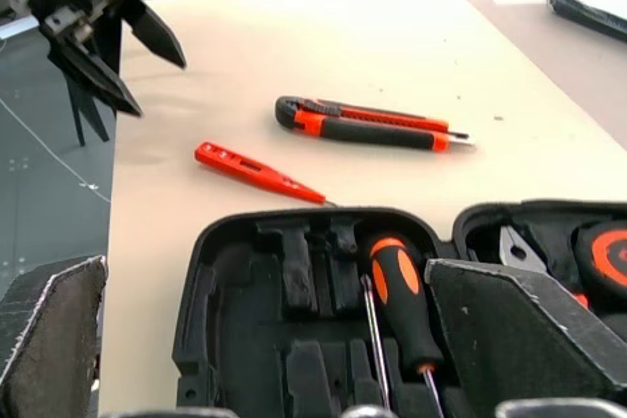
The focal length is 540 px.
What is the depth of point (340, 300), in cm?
29.1
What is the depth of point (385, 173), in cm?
39.1
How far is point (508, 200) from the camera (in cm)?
36.3
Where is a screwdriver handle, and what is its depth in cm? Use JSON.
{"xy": [398, 287], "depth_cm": 28.0}
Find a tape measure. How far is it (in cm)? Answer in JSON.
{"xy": [622, 255], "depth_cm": 28.5}
